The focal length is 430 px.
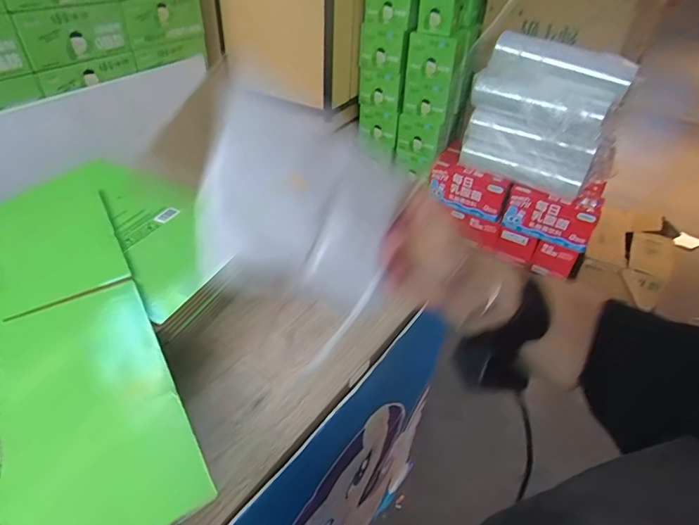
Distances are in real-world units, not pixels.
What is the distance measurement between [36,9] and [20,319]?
1226 mm

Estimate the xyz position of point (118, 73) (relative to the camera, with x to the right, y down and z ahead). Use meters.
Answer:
(-0.865, -0.707, 1.606)

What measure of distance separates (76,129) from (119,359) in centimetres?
139.3

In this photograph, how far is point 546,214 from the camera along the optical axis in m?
1.847

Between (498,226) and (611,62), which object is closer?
(611,62)

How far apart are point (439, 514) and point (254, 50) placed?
1998 mm

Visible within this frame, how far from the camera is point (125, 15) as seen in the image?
5.067ft

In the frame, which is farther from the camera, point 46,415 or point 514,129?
point 514,129

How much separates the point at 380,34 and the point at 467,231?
0.962 metres

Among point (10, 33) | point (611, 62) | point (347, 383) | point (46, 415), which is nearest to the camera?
point (46, 415)

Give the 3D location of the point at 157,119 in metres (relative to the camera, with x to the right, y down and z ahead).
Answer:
(-0.785, -0.584, 1.749)

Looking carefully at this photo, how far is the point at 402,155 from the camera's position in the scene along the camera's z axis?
2.112 m

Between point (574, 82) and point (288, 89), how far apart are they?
1218 millimetres

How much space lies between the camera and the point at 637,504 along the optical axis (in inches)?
8.55

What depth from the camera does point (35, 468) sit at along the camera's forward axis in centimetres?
41.6

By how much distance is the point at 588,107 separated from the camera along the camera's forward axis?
161.9cm

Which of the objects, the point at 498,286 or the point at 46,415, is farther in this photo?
the point at 46,415

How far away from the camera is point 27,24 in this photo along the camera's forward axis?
1298 mm

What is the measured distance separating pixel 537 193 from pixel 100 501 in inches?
73.95

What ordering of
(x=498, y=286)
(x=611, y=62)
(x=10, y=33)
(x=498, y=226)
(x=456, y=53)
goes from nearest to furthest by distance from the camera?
1. (x=498, y=286)
2. (x=10, y=33)
3. (x=611, y=62)
4. (x=456, y=53)
5. (x=498, y=226)

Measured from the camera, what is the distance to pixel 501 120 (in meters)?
1.789

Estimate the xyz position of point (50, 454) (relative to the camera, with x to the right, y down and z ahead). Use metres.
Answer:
(-0.298, 0.191, 0.426)

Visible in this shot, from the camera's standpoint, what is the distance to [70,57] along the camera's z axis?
1441mm
